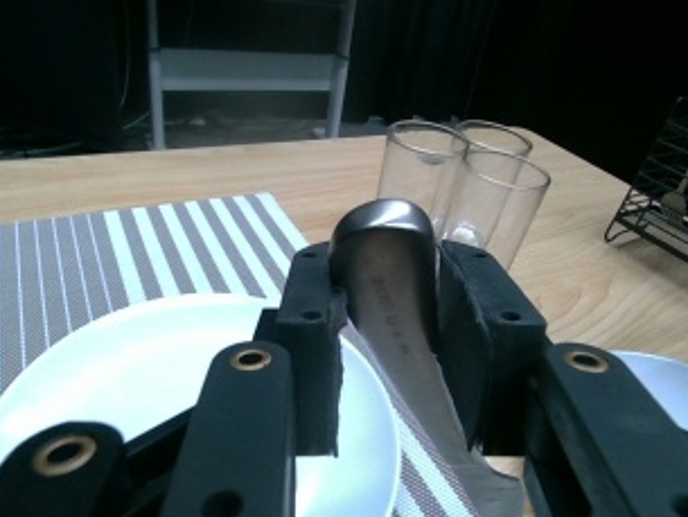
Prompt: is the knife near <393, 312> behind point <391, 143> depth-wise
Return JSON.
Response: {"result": false}

